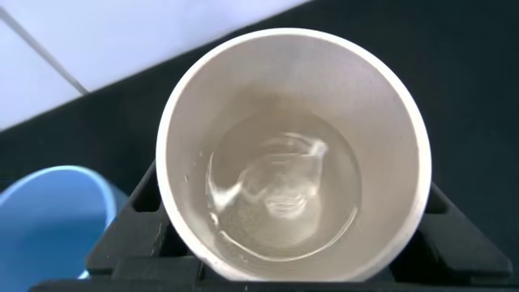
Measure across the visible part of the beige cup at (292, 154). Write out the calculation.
Actual span ≈ 7.4 cm
Opposite edges: (156, 154), (430, 154)
Span in the image = 430 − 156 = 274 px
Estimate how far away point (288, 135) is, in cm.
12.4
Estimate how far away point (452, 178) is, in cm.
24.2
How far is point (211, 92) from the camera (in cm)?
9.4
